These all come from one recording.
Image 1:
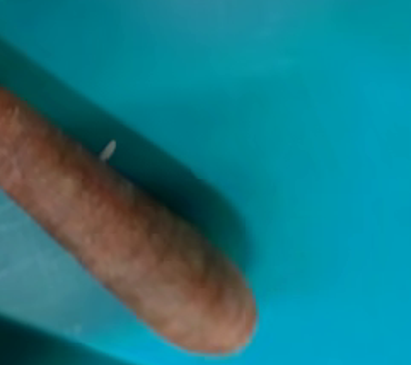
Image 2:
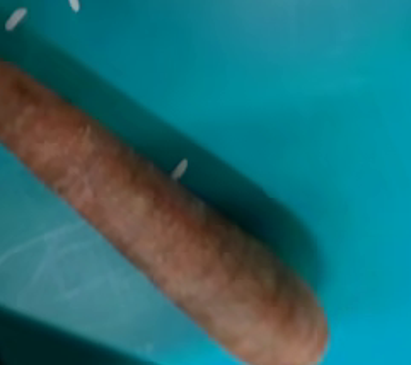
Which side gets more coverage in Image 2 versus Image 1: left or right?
Left
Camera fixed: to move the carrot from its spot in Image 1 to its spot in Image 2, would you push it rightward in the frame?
Yes
